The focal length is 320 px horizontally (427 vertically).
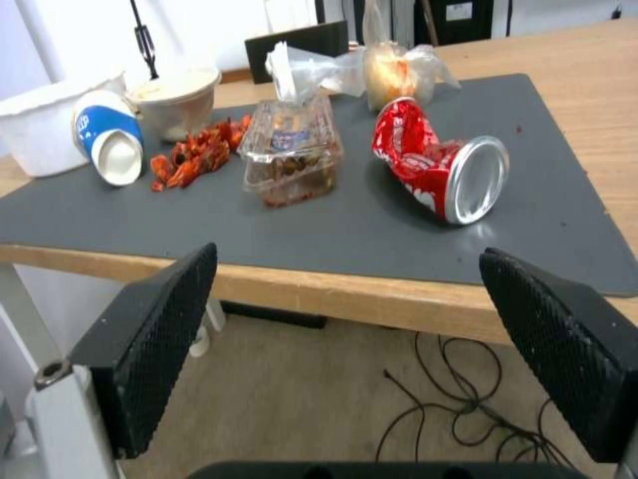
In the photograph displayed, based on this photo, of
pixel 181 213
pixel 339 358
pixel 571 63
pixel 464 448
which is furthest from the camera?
pixel 339 358

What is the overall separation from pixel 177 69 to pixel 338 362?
2.854ft

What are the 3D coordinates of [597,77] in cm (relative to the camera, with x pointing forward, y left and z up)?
(40.3, -34.6, 15.2)

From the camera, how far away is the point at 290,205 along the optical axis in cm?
31.3

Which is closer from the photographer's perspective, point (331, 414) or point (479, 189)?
point (479, 189)

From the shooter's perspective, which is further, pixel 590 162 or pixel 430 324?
pixel 590 162

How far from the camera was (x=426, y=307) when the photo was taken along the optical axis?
0.194m

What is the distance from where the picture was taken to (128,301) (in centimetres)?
8.3

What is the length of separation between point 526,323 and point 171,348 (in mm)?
102

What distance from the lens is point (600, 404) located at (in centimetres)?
7.2

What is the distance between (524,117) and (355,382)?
832 millimetres

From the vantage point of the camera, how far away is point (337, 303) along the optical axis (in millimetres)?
220

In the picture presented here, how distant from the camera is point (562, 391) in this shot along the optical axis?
3.28 inches

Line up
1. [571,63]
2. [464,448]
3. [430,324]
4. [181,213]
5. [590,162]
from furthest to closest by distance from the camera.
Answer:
[464,448] → [571,63] → [181,213] → [590,162] → [430,324]

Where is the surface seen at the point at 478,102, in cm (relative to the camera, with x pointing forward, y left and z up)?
(41.6, -20.2, 13.3)

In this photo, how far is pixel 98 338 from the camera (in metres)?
0.074

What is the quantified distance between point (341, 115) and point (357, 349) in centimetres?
78.7

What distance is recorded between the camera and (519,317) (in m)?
0.098

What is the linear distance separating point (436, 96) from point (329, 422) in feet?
2.534

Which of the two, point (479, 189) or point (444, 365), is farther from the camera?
point (444, 365)

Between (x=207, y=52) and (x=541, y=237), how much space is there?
932 millimetres

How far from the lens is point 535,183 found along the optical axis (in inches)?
10.16

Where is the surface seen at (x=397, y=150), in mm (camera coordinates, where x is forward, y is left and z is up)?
(296, -69, 61)
